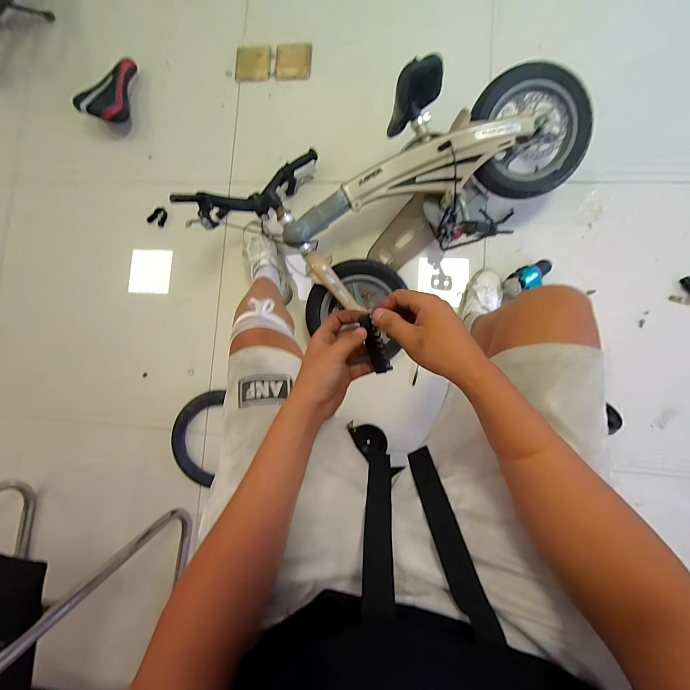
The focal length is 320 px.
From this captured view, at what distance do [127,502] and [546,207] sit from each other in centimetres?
183.3

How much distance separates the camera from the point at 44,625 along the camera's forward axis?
532 millimetres

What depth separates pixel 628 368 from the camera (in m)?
0.883

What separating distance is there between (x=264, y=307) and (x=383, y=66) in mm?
939

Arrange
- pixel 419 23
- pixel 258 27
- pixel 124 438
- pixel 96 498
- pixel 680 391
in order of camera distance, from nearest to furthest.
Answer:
pixel 680 391, pixel 419 23, pixel 258 27, pixel 96 498, pixel 124 438

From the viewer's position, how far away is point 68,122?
1.159 m

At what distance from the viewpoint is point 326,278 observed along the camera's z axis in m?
0.848

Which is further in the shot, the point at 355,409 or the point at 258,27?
the point at 258,27

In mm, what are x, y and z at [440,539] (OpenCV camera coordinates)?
(103, 211, 352)

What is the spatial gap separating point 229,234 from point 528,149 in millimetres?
860

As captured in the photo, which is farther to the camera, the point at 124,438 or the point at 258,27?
the point at 124,438

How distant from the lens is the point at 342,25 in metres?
1.033

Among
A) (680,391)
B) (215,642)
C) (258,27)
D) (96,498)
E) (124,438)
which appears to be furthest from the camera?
(124,438)

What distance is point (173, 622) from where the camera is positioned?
27.6 cm

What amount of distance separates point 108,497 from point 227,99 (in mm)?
1512

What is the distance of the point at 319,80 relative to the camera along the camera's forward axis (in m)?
1.057

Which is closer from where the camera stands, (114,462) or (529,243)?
(529,243)

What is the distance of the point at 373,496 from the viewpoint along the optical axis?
404 millimetres

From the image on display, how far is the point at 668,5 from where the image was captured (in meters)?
1.215

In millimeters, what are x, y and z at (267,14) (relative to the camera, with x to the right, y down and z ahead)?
(-256, -1088, 1069)

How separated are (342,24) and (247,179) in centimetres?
57.2

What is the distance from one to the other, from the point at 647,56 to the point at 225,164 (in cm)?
178.0

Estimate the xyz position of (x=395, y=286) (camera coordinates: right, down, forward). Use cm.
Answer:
(13.5, -15.8, 87.5)
